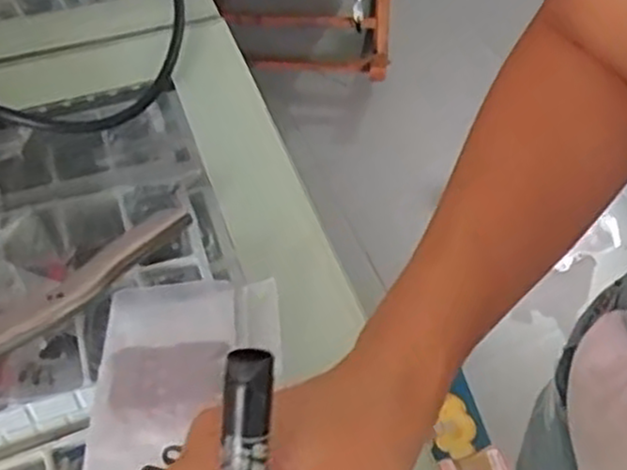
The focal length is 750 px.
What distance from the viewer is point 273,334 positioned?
0.39 m

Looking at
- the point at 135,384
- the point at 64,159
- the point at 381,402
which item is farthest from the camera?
the point at 64,159

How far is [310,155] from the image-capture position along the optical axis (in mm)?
1857

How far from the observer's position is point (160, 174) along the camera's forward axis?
0.62 metres

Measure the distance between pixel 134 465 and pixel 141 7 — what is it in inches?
14.18

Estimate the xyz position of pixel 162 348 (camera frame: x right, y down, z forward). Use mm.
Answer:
(-74, 56, 387)

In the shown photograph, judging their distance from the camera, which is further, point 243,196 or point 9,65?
point 9,65

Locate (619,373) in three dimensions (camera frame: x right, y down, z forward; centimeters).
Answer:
(14.3, 6.5, 34.4)

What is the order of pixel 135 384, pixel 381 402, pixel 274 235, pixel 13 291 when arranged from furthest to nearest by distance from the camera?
pixel 13 291, pixel 274 235, pixel 135 384, pixel 381 402

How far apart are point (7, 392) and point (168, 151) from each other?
22.8cm

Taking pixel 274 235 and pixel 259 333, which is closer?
pixel 259 333

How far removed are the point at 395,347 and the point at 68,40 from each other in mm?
402

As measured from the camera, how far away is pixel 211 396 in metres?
0.36

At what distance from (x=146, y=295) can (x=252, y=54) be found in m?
1.48

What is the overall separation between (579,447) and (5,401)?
13.93 inches

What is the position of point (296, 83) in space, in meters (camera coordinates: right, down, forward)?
(-0.041, -0.369, 1.827)

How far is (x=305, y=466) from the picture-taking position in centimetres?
24.0

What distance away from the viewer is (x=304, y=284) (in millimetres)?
408

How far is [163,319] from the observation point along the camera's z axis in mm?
400

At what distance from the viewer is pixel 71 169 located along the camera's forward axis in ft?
2.05

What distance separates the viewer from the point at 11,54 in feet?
1.83

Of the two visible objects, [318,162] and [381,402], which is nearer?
[381,402]

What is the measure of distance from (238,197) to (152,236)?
0.253 ft
